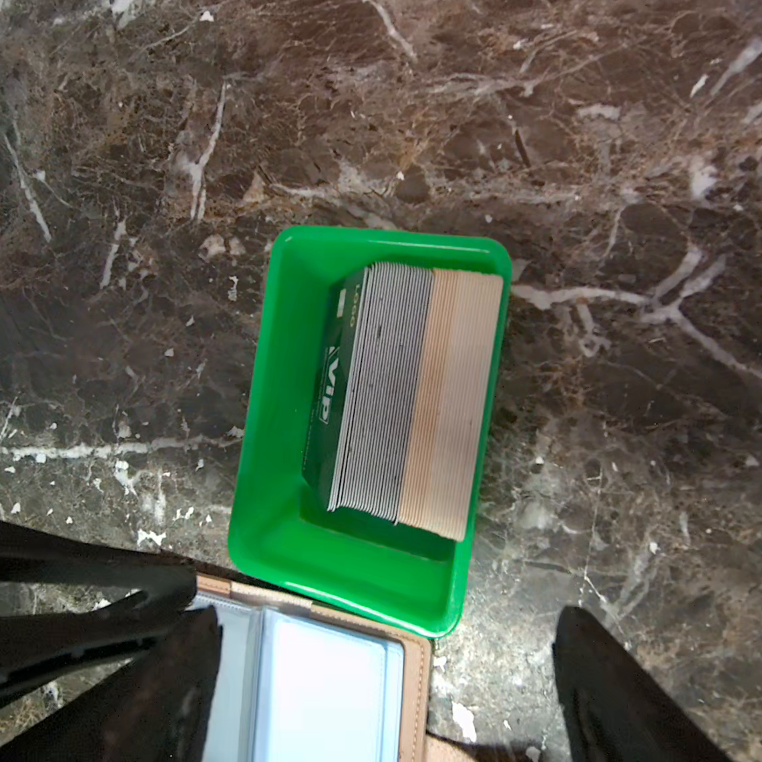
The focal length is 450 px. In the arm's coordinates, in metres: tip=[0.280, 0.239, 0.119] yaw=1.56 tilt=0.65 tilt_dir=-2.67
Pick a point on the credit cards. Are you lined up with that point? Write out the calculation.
Credit cards: pixel (406, 399)
Going straight down, the gripper lands at: (459, 525)
Error right in the picture ≈ -0.011 m
Error up in the picture ≈ 0.049 m
Picture right, in the arm's axes = (cos(yaw), sin(yaw)) = (cos(1.56), sin(1.56)) = (0.011, 1.000)
Picture up, in the arm's axes = (-sin(yaw), cos(yaw)) = (-1.000, 0.011)
Move = error right * picture right + error up * picture up = -0.011 * (0.011, 1.000) + 0.049 * (-1.000, 0.011) = (-0.049, -0.010) m
Goal = tip + move = (0.280, 0.239) + (-0.049, -0.010) = (0.231, 0.229) m
Length of the move = sqrt((-0.049)^2 + (-0.010)^2) = 0.050 m
Lined up (within 0.02 m)? 0.050 >= 0.02, so no
